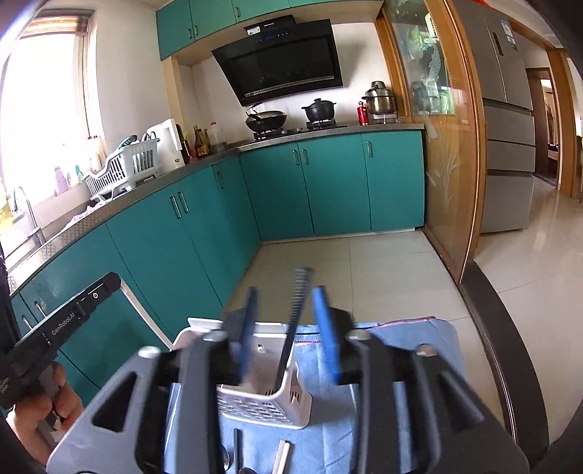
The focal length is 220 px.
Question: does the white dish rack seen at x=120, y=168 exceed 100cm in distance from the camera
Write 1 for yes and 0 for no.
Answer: 0

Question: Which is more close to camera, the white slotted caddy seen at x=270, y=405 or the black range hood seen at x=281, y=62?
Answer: white slotted caddy

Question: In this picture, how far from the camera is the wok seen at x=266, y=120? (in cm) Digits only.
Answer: 146.3

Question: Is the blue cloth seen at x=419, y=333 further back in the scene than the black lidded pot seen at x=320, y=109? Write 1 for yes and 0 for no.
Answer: 0

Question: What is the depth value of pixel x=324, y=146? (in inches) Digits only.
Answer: 53.4

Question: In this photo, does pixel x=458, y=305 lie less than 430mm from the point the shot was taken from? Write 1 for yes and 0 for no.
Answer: 0

